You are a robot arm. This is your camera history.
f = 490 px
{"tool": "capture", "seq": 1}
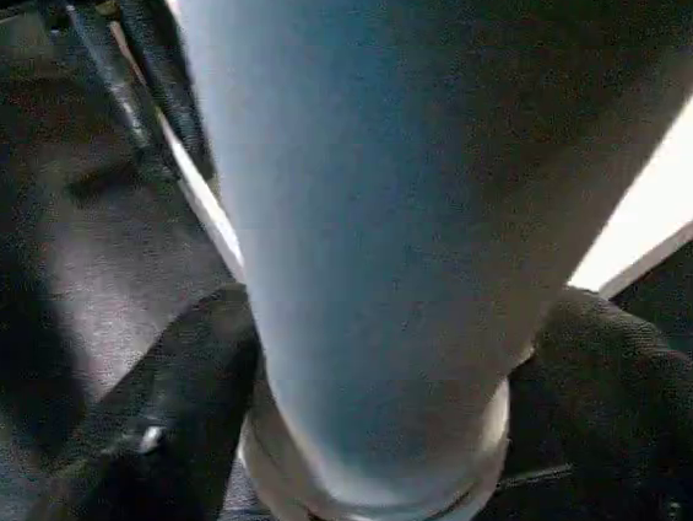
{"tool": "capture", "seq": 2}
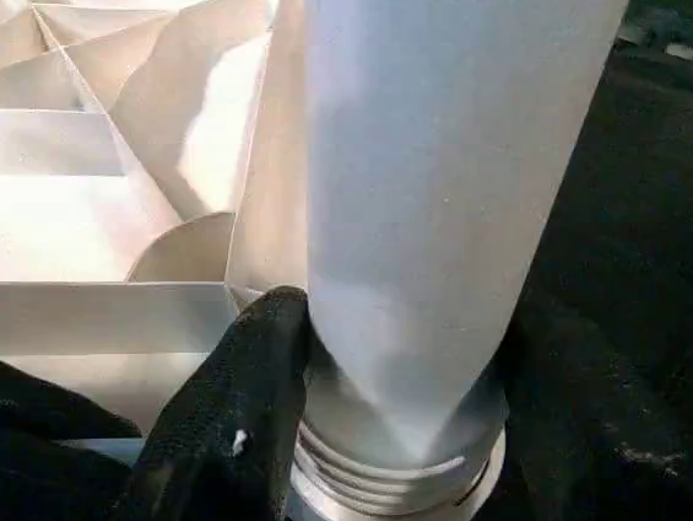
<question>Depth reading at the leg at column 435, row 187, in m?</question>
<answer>0.059</answer>
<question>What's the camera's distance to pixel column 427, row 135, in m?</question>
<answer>0.055</answer>
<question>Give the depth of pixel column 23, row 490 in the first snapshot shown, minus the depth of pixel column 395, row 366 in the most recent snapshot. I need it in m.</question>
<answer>0.068</answer>
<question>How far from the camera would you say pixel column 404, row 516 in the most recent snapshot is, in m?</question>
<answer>0.094</answer>
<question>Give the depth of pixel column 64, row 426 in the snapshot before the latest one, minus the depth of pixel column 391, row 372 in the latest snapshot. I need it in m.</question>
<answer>0.077</answer>
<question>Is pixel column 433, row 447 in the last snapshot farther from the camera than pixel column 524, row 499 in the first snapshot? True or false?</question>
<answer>False</answer>
